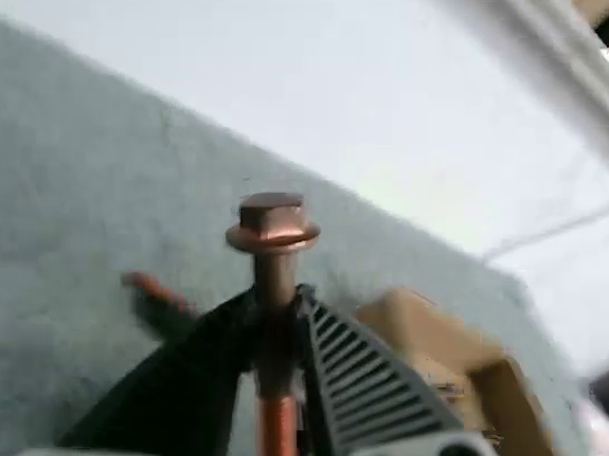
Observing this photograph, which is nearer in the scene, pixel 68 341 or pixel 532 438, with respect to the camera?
pixel 68 341

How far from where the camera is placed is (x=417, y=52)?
1.572 ft

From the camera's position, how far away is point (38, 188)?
0.946ft

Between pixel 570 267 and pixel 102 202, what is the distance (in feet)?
2.39

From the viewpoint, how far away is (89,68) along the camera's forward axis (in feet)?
1.32

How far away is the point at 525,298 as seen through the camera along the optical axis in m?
0.82

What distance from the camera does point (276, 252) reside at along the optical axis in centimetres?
11.7

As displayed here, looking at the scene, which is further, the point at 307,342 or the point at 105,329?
the point at 105,329

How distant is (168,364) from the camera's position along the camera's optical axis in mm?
102

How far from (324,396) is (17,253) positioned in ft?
0.69

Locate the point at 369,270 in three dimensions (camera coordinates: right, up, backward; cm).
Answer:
(6.7, -4.4, -52.0)

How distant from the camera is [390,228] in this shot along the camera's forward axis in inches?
24.64

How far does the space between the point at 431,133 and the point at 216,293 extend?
0.33 metres

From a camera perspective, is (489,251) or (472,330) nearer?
(472,330)

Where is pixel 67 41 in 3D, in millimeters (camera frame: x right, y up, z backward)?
(-182, 143, -384)

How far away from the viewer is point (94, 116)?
0.39 metres

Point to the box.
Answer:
(431,336)

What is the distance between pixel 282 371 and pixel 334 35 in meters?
0.38
